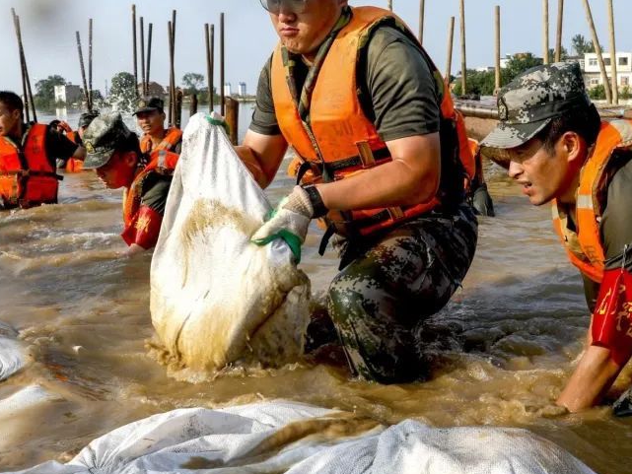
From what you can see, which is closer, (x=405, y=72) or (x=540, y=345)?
(x=405, y=72)

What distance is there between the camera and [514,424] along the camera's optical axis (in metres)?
2.68

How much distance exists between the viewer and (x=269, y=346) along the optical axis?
129 inches

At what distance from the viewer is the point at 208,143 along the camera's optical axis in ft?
11.3

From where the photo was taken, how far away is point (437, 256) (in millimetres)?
3187

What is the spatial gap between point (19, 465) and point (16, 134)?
644 cm

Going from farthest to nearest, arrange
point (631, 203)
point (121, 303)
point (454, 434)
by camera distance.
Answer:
1. point (121, 303)
2. point (631, 203)
3. point (454, 434)

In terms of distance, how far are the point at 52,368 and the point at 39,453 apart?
2.97 ft

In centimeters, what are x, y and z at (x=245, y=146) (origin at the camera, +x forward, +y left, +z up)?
(387, 32, 41)

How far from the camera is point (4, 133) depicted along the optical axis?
8.26 metres

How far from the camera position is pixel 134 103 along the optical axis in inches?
254

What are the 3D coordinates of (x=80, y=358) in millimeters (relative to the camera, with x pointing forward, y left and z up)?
(3628, 991, -511)

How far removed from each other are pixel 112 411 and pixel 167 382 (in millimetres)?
340

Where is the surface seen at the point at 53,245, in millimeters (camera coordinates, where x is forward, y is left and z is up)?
(6834, 2076, -69)

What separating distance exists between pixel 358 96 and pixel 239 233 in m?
0.69

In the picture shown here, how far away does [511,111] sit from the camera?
2614mm

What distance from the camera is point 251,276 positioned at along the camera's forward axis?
3.15 meters

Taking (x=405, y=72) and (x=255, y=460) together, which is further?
(x=405, y=72)

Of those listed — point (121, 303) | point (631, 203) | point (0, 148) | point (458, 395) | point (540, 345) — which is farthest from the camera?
point (0, 148)

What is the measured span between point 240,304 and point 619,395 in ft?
4.61

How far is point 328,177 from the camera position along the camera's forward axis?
11.3ft

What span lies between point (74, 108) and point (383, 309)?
173 feet

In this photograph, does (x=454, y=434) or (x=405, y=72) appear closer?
(x=454, y=434)
